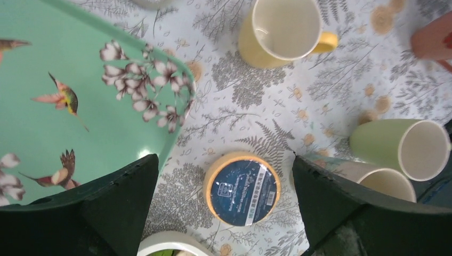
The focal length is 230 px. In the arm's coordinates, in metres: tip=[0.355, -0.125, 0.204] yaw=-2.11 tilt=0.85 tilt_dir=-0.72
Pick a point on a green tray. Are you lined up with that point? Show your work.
Green tray: pixel (80, 80)
Going straight down, the gripper lands at: (198, 137)
Error right in the picture ≈ -0.153 m
Error up in the picture ≈ 0.076 m
Picture right, in the arm's axes = (cos(yaw), sin(yaw)) = (cos(-2.11), sin(-2.11)) = (-0.513, -0.858)
Picture up, in the arm's axes = (-sin(yaw), cos(yaw)) = (0.858, -0.513)
Move = error right · picture right + error up · picture up = -0.153 · (-0.513, -0.858) + 0.076 · (0.858, -0.513) = (0.144, 0.092) m
Target = tip + move = (0.355, -0.125) + (0.144, 0.092) = (0.499, -0.033) m
Distance to move = √(0.144² + 0.092²) = 0.171 m
Lined up (within 0.02 m)? 0.171 ≥ 0.02, so no
